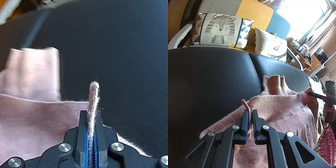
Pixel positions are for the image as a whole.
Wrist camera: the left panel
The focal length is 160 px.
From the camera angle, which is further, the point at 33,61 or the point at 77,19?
the point at 77,19

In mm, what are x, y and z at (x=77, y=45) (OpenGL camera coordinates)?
(-12, 64, -264)

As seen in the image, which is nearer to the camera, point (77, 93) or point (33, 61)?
point (77, 93)

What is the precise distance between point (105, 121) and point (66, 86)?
0.083 m

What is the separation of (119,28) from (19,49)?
243 millimetres

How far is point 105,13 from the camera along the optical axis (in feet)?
0.883

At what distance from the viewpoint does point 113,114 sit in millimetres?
183

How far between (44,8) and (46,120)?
1.097ft

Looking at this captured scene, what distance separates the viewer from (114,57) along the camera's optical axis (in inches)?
8.55

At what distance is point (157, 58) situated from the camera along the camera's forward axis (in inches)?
7.29

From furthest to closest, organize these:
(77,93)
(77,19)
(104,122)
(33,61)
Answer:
(77,19), (33,61), (77,93), (104,122)

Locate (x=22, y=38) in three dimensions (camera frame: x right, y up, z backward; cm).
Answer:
(-15.8, 11.4, -37.4)

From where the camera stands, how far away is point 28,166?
0.066 meters

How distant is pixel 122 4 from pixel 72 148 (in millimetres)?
264

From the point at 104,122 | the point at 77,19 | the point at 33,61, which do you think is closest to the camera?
the point at 104,122

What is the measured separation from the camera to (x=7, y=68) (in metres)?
0.276

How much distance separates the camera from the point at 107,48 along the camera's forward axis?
230 mm

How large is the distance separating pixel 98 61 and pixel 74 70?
3.9 cm

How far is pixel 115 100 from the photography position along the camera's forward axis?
0.624 feet

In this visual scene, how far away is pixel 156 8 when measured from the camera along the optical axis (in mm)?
220

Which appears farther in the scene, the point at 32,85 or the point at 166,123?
the point at 32,85

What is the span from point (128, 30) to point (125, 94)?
103mm

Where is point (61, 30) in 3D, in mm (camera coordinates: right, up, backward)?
(-46, 107, -307)
